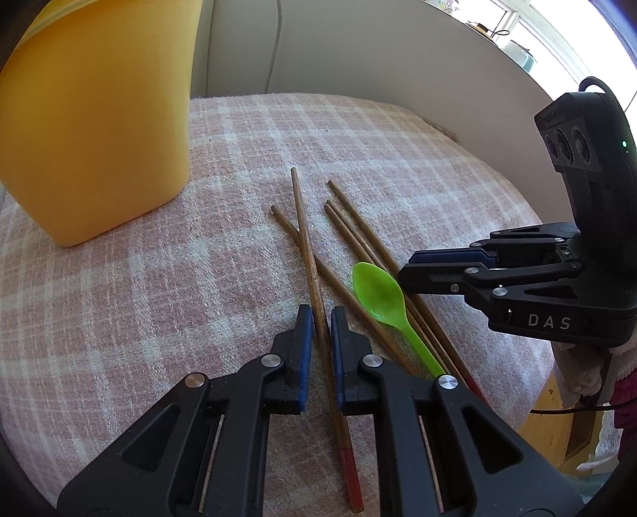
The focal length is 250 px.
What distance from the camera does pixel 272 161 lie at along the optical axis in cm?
17.5

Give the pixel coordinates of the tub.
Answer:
(99, 119)

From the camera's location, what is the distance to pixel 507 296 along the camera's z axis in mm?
77

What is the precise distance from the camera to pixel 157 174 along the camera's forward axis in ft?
0.360

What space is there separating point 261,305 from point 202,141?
0.456 ft

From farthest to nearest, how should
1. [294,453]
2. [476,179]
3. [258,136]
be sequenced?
1. [476,179]
2. [258,136]
3. [294,453]

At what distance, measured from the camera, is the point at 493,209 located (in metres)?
0.238

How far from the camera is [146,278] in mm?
109

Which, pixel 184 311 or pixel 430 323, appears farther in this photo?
pixel 430 323

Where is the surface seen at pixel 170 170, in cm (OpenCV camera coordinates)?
(-8.4, -4.6, 11.7)

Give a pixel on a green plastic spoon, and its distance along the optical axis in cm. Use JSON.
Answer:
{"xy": [378, 294], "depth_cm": 13.8}

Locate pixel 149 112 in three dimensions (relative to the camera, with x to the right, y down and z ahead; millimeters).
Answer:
(-74, -60, 76)

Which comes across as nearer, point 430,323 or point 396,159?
point 430,323

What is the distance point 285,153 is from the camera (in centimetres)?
18.3

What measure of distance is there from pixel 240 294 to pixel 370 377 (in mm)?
79

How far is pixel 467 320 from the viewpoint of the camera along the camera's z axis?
0.501 ft

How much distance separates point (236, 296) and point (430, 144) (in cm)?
28.8

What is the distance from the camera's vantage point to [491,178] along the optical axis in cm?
27.3

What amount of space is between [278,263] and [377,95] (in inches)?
14.23
